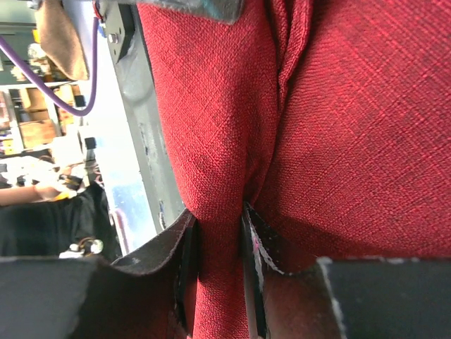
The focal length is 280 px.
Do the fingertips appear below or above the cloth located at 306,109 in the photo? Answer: below
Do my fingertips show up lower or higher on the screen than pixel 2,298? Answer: higher
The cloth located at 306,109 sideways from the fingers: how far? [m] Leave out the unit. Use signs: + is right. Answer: +0.031
